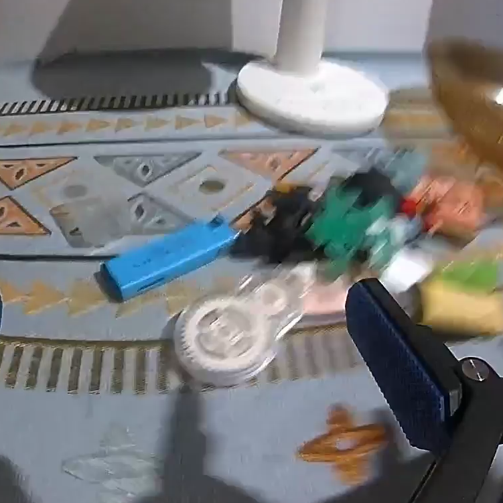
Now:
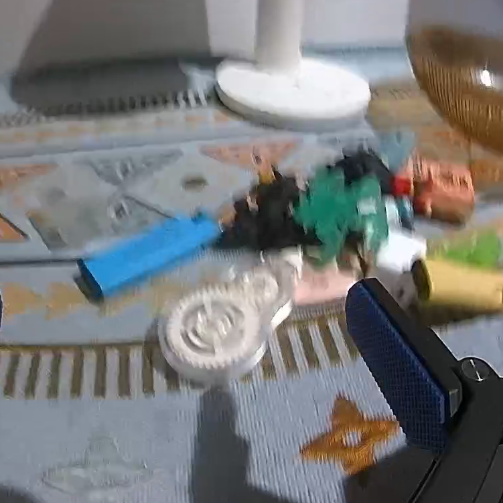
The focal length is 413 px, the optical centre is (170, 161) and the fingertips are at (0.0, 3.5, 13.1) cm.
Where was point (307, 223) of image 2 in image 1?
[318, 240]
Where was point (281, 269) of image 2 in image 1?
[291, 281]
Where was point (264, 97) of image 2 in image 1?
[283, 102]
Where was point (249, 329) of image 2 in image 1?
[259, 336]
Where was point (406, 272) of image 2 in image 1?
[406, 290]
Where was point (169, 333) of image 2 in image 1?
[183, 335]
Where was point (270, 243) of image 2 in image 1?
[282, 255]
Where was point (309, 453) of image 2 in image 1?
[306, 455]
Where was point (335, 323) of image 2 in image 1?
[338, 332]
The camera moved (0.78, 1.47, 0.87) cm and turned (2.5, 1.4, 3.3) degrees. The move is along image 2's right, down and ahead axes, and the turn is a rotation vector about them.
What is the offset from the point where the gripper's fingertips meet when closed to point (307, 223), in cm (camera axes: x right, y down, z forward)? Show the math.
Same point in image 1: (318, 240)
Lens distortion: small
Corrected for the turn = (318, 240) rotated by (-2.5, -1.4, -3.3) degrees = (313, 250)
Shift in y = 250 − 223 = 27 px
Pixels from centre = 250 − 161 = 89 px
Depth = (focal length × move down − pixels from centre × move ahead) ÷ shift = (413 × 1.47 − 89 × 0.87) ÷ 27 = (607.11 − 77.43) ÷ 27 = 529.68 ÷ 27 = 19.6 cm
Right of the camera ≈ 6.9 cm
Down from the camera ≈ 3.1 cm
Offset = (right, down, depth) − fingertips = (6.9, 3.1, 19.6) − (0.0, 3.5, 13.1) = (6.9, -0.4, 6.5) cm
Would the fingertips close on that exact spot? no
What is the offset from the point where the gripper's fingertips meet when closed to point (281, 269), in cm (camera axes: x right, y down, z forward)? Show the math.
Same point in image 1: (291, 281)
Lens distortion: too large to triangulate
Depth ≈ 18.7 cm
Right of the camera ≈ 5.3 cm
Down from the camera ≈ 5.2 cm
Offset = (right, down, depth) − fingertips = (5.3, 5.2, 18.7) − (0.0, 3.5, 13.1) = (5.3, 1.7, 5.6) cm
Would the fingertips close on that exact spot? no
